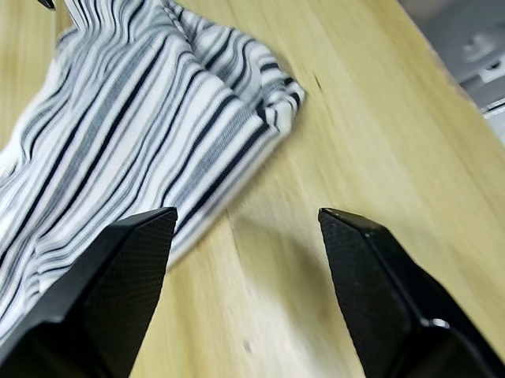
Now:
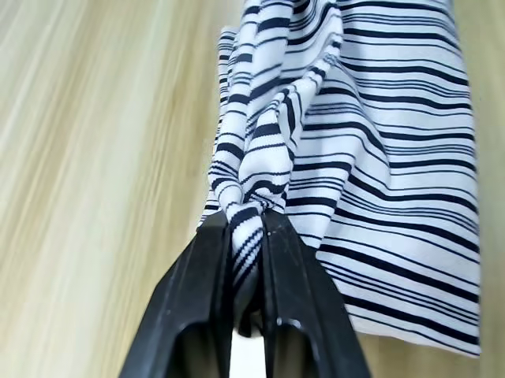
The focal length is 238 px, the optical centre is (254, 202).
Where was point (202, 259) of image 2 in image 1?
on the gripper
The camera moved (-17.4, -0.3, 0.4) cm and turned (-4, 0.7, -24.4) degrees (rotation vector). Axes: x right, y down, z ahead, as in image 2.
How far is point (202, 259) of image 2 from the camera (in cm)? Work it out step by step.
In image 1: it moves with the camera, so can't triangulate
Depth: about 6.2 cm
